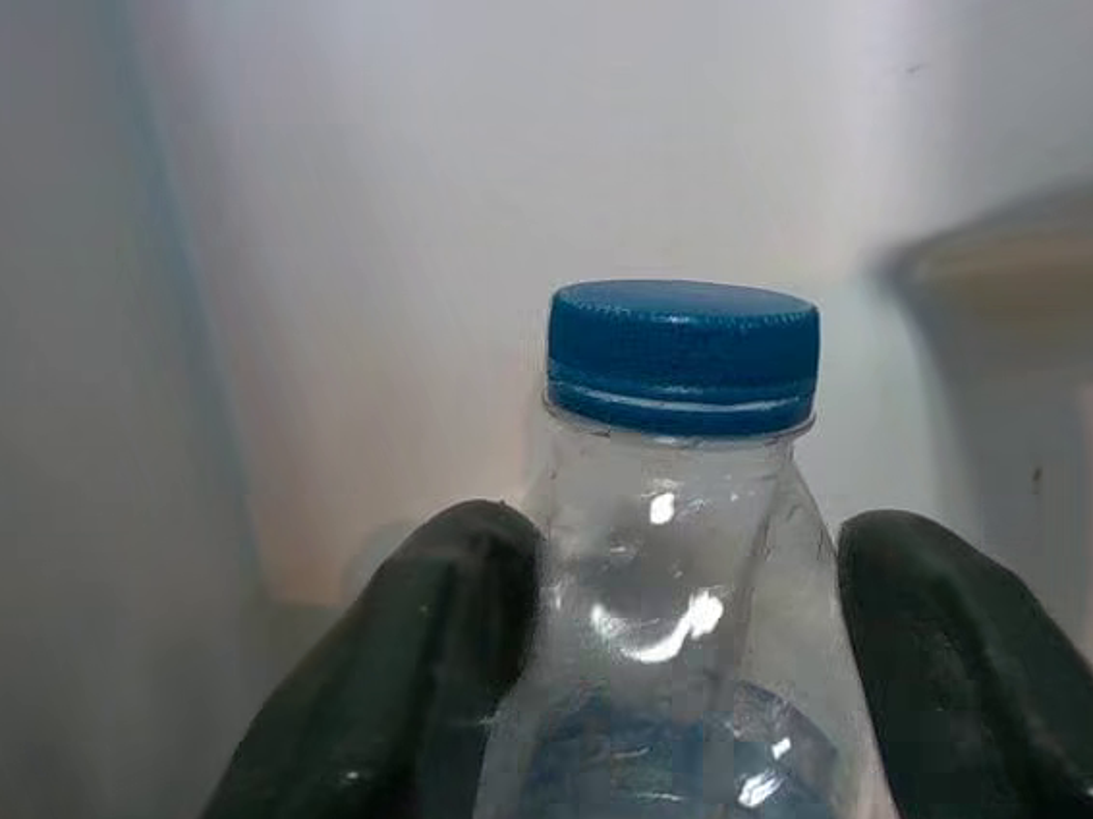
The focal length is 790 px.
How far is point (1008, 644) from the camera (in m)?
0.07
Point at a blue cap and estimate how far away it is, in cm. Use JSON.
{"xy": [682, 352], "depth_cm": 8.1}
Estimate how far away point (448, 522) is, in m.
0.09
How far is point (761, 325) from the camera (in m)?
0.08
